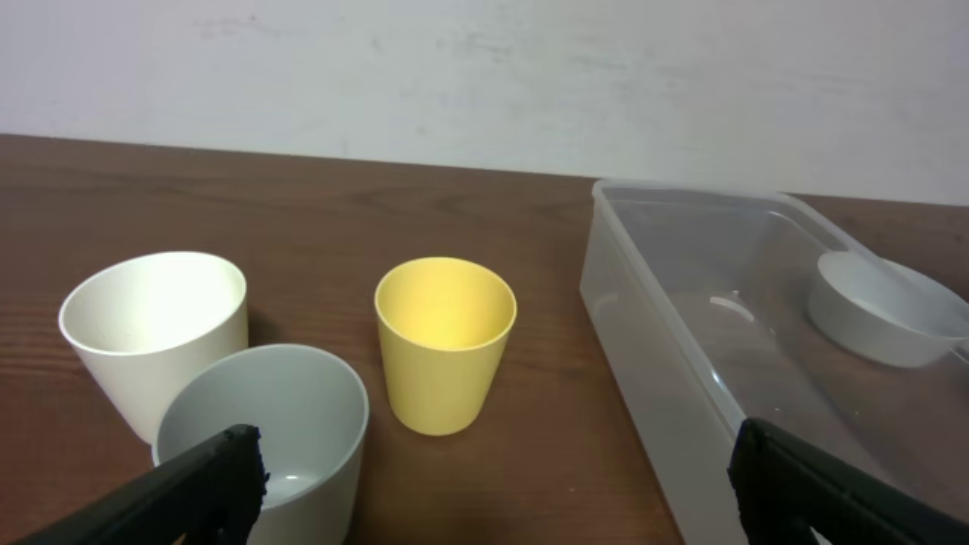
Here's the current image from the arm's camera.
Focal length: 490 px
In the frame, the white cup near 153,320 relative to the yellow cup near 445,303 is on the left.
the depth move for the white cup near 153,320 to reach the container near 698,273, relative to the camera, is farther
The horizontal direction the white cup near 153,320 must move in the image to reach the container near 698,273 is right.
